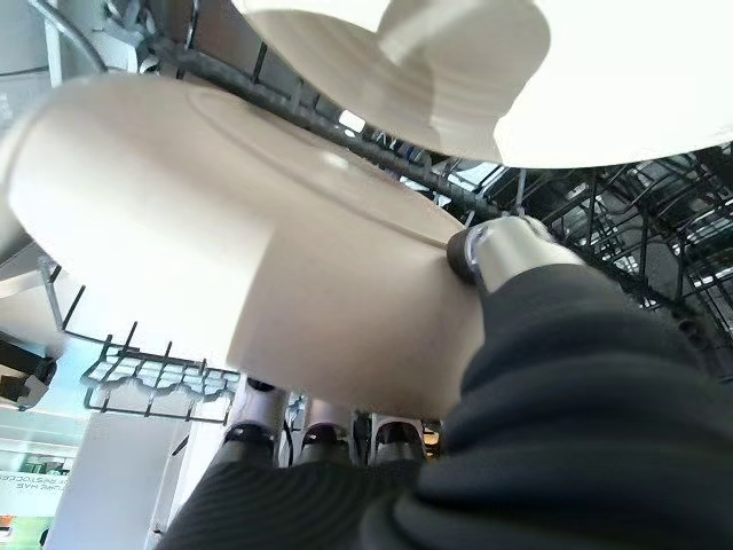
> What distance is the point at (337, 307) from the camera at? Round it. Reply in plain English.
About 3 inches from the camera.
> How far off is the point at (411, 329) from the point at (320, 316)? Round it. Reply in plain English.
Straight line: 1 inch.
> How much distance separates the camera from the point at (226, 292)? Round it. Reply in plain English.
Looks like 3 inches.
